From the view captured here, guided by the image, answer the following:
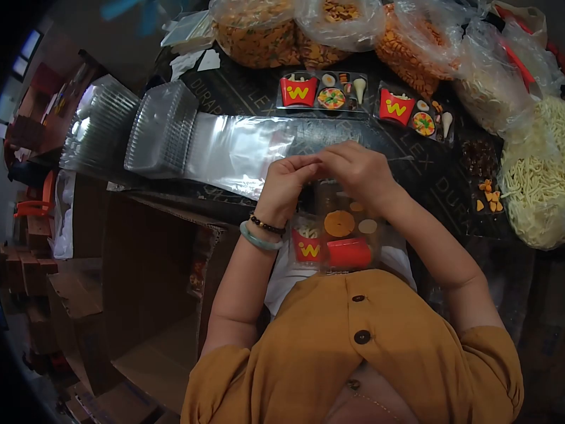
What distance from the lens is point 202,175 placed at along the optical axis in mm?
450

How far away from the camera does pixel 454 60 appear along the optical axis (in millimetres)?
271

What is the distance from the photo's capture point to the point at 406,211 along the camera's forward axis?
0.887ft

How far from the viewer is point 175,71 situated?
50.6cm

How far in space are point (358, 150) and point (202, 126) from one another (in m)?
0.377

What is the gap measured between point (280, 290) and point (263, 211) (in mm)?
249

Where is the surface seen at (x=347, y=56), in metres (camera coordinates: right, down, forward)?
(0.142, -0.377, 0.408)

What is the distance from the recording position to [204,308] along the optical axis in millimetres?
394

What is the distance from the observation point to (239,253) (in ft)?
1.052

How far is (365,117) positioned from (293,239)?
1.008ft

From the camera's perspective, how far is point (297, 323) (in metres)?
0.258

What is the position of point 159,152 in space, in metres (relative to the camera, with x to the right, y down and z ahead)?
(-0.246, -0.114, 0.366)

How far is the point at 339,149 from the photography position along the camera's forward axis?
0.938 feet

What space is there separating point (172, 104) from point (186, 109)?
0.054 meters

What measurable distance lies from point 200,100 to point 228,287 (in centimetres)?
45.2

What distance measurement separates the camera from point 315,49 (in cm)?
39.1

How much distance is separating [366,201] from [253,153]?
10.08 inches

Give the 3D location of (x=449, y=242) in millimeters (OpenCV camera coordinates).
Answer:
(248, 48, 253)
